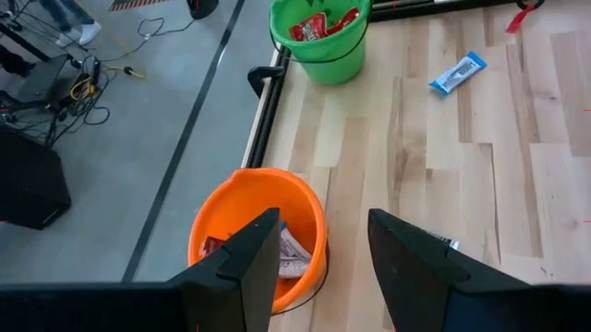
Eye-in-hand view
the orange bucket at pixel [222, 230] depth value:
399 millimeters.
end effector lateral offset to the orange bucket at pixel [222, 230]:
Left by 113 millimeters.
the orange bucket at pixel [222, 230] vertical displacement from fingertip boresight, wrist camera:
Down by 158 millimeters.
